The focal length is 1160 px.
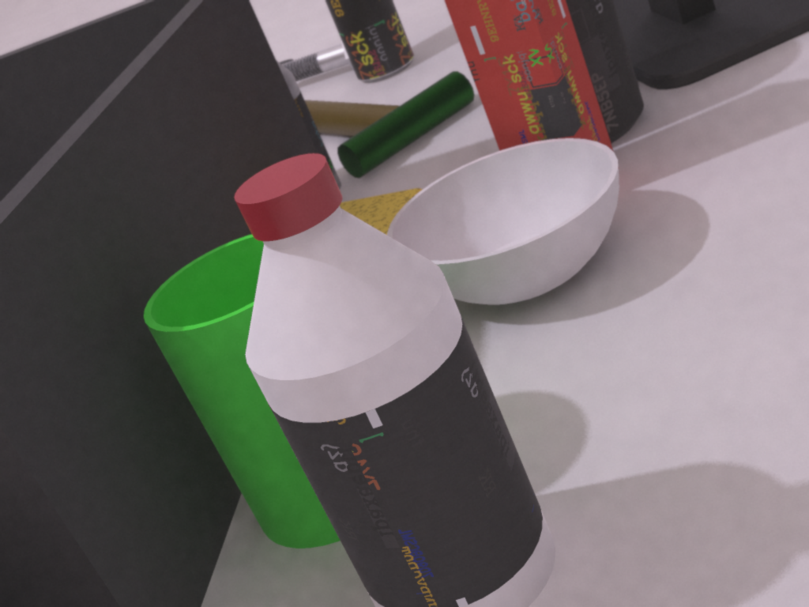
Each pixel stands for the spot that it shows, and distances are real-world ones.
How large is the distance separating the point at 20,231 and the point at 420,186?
1.226ft

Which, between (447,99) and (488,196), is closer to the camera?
(488,196)

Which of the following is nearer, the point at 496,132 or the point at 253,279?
the point at 253,279

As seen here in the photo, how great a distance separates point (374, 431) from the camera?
13.82 inches

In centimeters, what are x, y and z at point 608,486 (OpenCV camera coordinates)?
(7.6, 6.8, 43.2)

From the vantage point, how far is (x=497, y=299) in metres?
0.556

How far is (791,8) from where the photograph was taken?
0.748 meters

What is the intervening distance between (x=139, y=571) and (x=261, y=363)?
0.396ft

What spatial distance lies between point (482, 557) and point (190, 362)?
0.132 metres

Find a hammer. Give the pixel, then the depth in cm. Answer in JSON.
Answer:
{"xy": [389, 122], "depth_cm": 80.9}

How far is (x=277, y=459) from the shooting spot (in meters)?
0.446

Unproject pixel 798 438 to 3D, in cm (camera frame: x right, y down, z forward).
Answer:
(14.2, 4.8, 41.6)

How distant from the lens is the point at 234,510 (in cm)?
51.1

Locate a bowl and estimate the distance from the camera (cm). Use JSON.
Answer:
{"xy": [513, 215], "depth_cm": 62.8}

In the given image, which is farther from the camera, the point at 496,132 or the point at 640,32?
the point at 640,32

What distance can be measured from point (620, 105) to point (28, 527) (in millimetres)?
434

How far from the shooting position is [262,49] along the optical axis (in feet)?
2.307

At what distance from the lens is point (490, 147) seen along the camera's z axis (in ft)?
2.512

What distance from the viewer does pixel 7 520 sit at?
0.395 m
